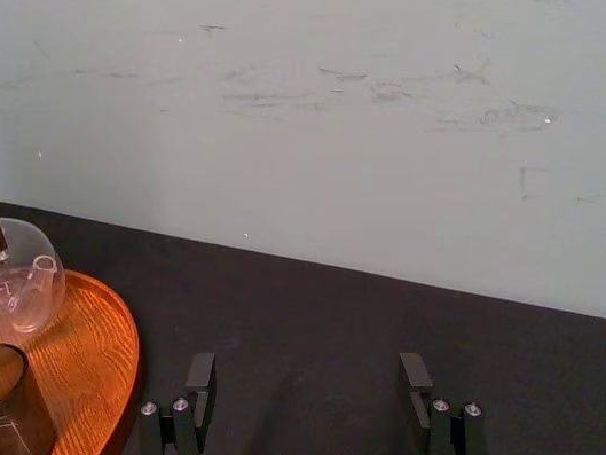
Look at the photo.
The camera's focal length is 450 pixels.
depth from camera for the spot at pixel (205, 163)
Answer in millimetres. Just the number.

458

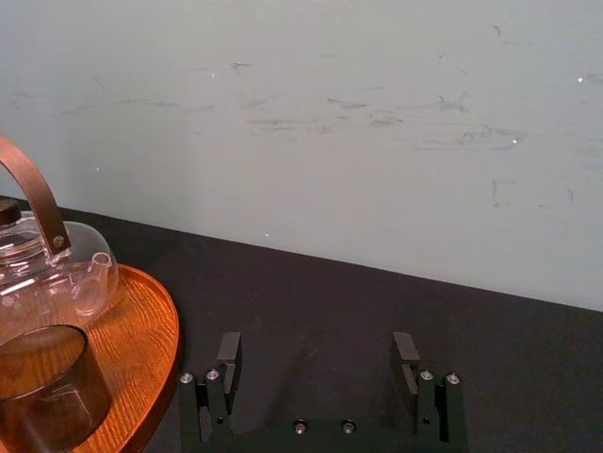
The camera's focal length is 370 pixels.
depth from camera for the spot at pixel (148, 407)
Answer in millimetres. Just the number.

256

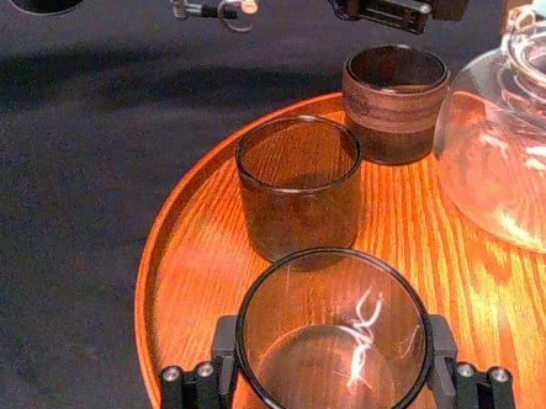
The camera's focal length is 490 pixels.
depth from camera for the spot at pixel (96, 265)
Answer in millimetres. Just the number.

292

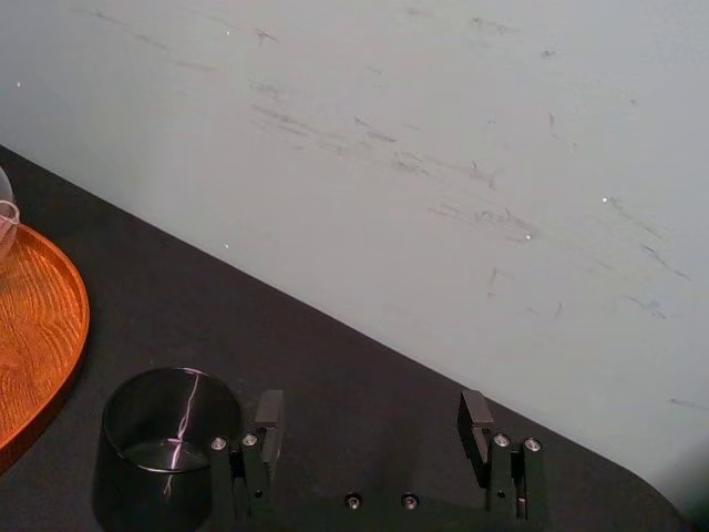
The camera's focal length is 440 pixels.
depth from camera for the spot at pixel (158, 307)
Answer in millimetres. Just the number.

364

